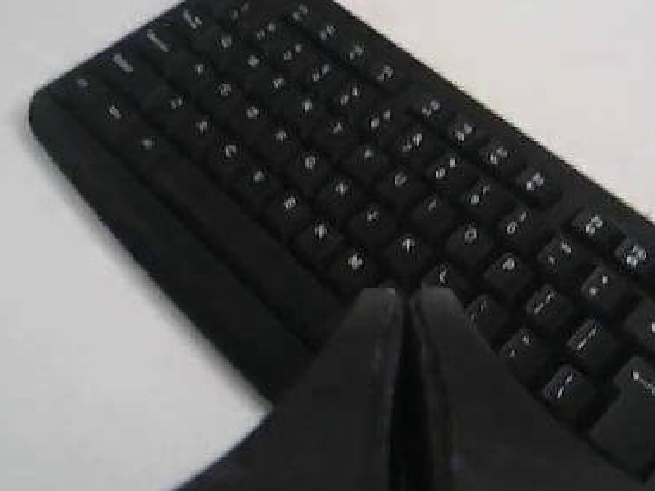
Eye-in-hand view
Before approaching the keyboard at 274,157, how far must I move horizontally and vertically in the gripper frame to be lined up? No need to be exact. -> left by 2 inches; down by 2 inches
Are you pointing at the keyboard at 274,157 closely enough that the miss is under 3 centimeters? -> no
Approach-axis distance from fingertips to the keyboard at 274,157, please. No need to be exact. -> 9 inches
